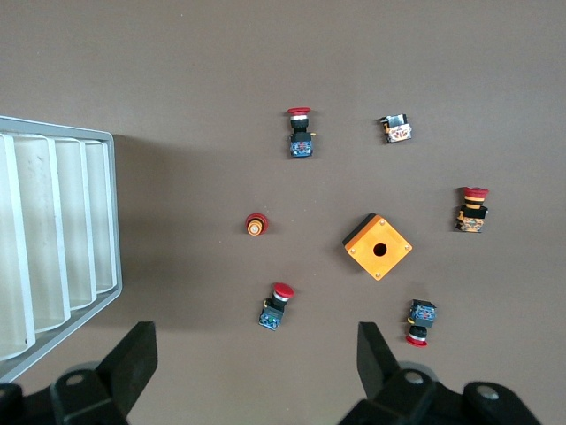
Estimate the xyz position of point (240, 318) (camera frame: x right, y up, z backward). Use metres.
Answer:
(-0.082, -0.188, -0.632)

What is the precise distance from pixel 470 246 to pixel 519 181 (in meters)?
0.14

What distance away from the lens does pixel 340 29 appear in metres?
0.55

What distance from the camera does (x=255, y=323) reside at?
0.63 m

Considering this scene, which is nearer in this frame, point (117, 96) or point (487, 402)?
point (487, 402)

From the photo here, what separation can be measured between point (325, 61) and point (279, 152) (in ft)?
0.54

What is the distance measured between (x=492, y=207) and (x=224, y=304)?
19.90 inches

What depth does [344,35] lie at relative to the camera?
548 millimetres

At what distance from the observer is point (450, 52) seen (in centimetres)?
55.1

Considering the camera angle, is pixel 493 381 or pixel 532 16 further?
pixel 493 381

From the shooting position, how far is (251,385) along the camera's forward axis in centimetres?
65.5

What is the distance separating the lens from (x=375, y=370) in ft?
0.40

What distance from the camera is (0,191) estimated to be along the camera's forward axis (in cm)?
36.7

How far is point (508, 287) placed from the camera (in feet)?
2.03

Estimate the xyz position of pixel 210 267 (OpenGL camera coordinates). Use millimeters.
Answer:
(-135, -92, -615)

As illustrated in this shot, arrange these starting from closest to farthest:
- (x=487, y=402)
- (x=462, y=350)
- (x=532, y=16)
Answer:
(x=487, y=402) < (x=532, y=16) < (x=462, y=350)

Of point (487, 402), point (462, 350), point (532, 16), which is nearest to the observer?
point (487, 402)

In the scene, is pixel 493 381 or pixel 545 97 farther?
pixel 493 381

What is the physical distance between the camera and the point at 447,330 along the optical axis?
63.3cm

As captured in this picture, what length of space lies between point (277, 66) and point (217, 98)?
111 mm

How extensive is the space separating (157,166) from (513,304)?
0.68m

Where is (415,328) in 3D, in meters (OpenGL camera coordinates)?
(0.231, -0.200, -0.607)

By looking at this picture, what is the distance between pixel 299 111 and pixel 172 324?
44.4 centimetres
